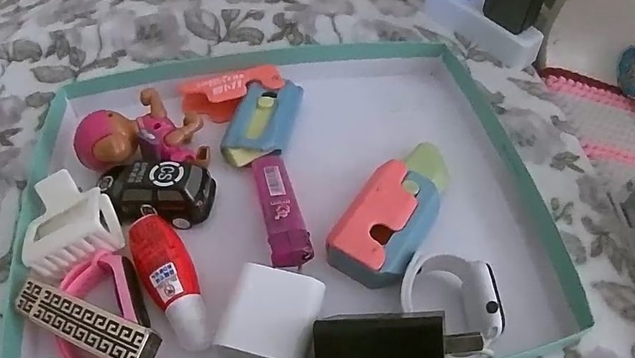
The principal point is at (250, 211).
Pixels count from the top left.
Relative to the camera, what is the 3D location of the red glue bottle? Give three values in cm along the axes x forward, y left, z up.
(21.3, 4.6, -1.6)

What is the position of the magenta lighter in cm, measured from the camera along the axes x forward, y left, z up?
(21.0, -1.4, -0.4)

